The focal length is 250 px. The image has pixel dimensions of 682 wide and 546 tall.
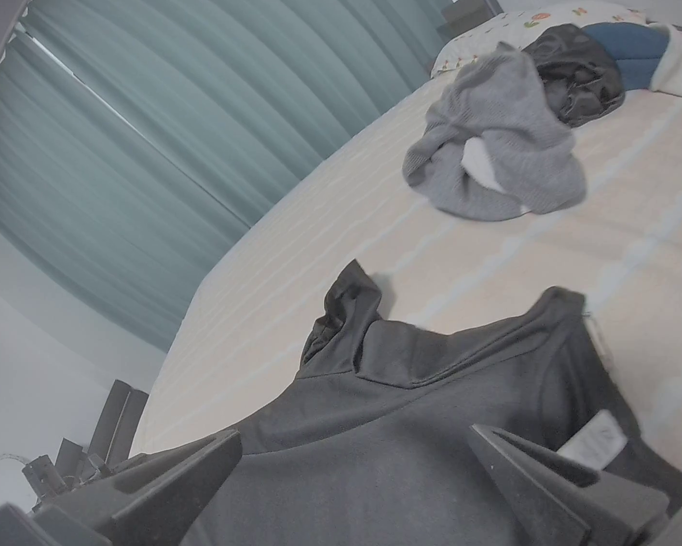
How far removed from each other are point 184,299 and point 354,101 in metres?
1.754

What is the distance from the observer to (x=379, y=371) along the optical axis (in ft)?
0.585

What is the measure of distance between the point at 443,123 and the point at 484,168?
0.340 ft

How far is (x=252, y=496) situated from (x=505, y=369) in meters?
0.242

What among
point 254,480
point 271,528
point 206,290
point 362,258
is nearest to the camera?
point 271,528

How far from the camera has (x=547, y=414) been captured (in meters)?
0.089

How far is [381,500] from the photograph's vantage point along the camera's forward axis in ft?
0.367

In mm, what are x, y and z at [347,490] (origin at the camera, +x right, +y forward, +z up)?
(3, 129, -145)

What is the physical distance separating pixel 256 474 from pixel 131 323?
2435mm

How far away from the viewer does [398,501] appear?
0.348 feet

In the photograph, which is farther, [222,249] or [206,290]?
[222,249]

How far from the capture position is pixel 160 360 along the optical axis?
1990mm

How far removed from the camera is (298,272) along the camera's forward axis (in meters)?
0.425

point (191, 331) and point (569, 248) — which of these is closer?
point (569, 248)

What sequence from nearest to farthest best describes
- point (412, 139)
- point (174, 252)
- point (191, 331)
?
point (412, 139) → point (191, 331) → point (174, 252)

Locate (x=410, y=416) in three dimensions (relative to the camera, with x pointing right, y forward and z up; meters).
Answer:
(0.043, 0.133, -0.087)

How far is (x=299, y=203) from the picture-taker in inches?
30.77

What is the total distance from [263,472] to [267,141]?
141.6cm

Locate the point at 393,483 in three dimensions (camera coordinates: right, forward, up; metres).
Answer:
(0.032, 0.116, -0.124)

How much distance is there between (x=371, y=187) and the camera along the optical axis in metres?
0.457

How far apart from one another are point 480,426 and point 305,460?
154mm

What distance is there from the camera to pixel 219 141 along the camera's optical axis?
1206 millimetres

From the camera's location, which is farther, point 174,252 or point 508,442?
point 174,252
